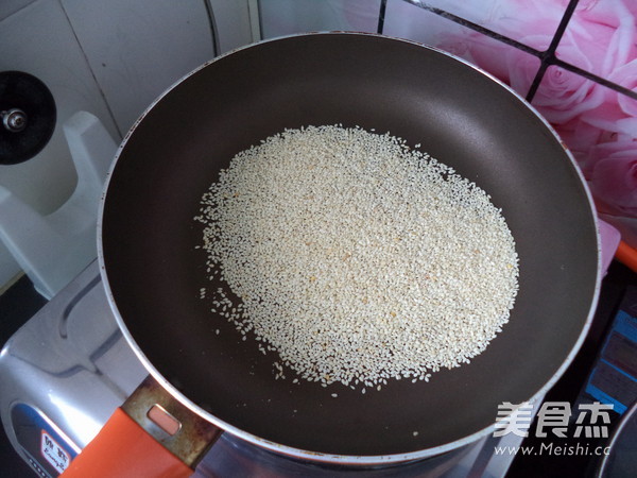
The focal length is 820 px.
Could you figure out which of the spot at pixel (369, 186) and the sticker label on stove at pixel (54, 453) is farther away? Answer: the spot at pixel (369, 186)
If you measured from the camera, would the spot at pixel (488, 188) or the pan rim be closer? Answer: the pan rim
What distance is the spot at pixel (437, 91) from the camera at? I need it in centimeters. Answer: 58.5 centimeters
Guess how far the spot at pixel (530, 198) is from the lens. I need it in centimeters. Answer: 55.0 centimeters
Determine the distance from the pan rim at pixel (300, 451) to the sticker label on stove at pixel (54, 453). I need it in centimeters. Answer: 15.7 centimeters
